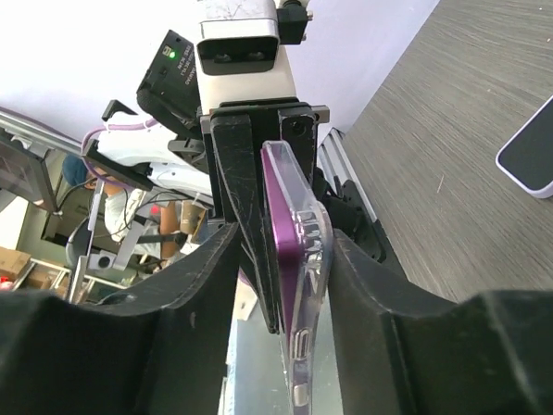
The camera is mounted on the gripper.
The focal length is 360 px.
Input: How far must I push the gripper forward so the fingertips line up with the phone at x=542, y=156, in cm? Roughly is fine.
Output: about 15cm
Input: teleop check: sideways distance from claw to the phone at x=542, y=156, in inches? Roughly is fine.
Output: 9in to the right
